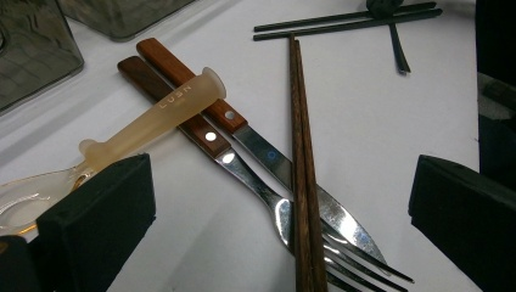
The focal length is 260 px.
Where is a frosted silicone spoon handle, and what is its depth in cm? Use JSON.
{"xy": [194, 96], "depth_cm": 14.2}
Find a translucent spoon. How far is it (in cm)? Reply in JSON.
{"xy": [29, 195], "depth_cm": 12.3}
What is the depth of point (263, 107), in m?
0.179
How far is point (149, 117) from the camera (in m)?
0.135
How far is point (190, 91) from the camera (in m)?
0.142
